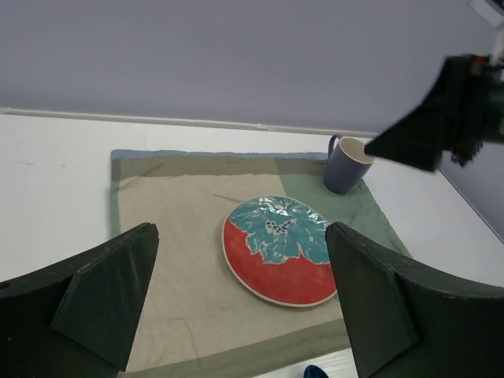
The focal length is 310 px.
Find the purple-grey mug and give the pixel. (349, 164)
